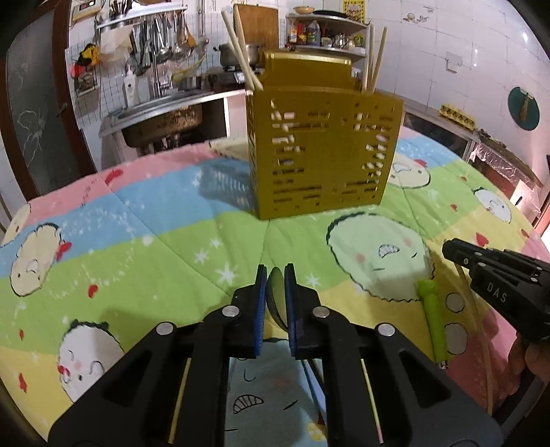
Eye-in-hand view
Query: Is the surface at x=455, y=197 less than 0.43 m away from where the picture was taken?
Result: Yes
Query: In this picture, how far from the camera is the surface at x=216, y=322?
Result: ~0.07 m
Query: Check if the surface at x=416, y=100 is closer to camera than the surface at x=166, y=77.
Result: No
Query: How far away from the viewer does the surface at x=293, y=183 sit?
Result: ~0.20 m
Query: Which is the more distant of the surface at x=233, y=285 and the surface at x=207, y=337?
Result: The surface at x=233, y=285
Query: Measure how far the surface at x=293, y=183 and the surface at x=207, y=337 are from each other.
Result: ~0.16 m
Query: Report the point-to-point distance between the surface at x=416, y=100 and the surface at x=166, y=77.
Result: ~1.95 m
